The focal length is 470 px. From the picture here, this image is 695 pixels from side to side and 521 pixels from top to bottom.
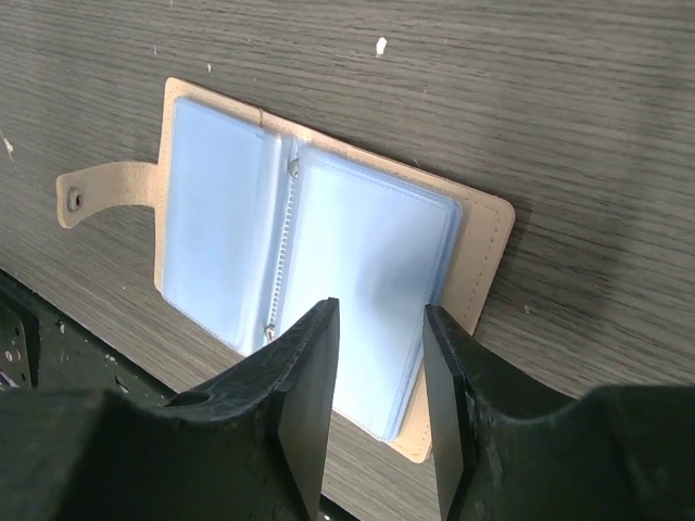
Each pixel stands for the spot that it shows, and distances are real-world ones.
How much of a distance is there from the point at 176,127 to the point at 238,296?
0.250 feet

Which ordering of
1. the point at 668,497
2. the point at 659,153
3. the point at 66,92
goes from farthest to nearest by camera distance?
the point at 66,92, the point at 659,153, the point at 668,497

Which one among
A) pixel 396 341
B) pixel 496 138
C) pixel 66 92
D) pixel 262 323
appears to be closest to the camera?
pixel 496 138

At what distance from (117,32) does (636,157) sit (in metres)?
0.22

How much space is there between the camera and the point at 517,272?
0.14m

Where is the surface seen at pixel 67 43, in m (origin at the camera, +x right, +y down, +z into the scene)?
(-0.139, -0.109, 0.246)

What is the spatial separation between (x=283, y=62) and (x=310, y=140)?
0.03m

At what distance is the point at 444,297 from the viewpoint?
149 mm

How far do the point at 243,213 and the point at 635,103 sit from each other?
14.0 cm

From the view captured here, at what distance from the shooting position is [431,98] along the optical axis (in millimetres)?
140

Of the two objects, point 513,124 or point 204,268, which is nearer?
point 513,124

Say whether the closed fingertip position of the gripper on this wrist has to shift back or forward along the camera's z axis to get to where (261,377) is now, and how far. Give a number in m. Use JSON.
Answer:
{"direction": "back", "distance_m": 0.061}

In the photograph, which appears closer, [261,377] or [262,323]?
[261,377]

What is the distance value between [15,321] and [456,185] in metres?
0.35

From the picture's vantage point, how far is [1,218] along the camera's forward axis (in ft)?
1.13

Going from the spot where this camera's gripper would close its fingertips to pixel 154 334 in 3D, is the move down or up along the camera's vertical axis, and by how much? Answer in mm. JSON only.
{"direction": "down", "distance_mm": 23}

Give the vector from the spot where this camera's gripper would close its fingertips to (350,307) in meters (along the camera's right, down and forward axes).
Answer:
(-0.008, 0.000, 0.021)

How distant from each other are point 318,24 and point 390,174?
0.185ft

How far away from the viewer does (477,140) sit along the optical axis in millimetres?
135

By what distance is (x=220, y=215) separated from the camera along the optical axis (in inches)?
7.86

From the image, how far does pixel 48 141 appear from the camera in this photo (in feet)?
0.92

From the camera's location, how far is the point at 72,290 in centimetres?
31.1

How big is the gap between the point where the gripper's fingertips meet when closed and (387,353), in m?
0.02

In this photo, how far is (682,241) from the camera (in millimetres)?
110

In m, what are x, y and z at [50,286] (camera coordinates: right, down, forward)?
(-0.197, 0.017, 0.327)

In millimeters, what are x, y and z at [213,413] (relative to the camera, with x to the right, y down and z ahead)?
(-18, 21, 65)

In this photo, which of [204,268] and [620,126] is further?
[204,268]
